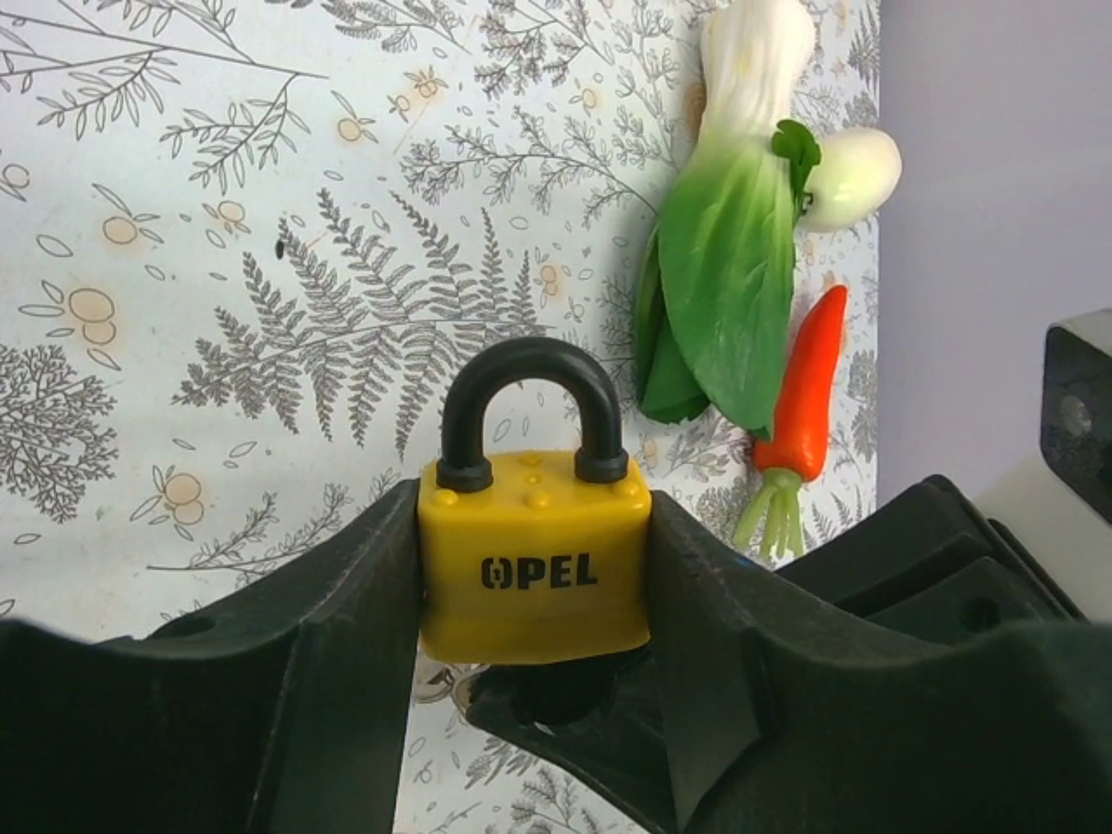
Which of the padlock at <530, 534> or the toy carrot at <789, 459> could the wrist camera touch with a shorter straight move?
the padlock
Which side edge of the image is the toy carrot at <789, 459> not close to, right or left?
left
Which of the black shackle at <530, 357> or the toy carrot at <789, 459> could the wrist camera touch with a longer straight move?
the toy carrot
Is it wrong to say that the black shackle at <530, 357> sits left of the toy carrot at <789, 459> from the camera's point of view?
no
